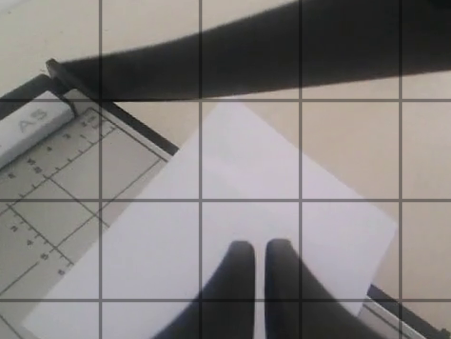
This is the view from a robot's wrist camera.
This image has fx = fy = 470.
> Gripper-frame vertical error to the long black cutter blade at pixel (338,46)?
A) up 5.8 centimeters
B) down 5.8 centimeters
A
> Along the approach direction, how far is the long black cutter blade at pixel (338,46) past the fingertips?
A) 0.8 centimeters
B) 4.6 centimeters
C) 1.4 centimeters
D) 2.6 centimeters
D
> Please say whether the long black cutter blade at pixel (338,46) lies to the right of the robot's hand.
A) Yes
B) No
A
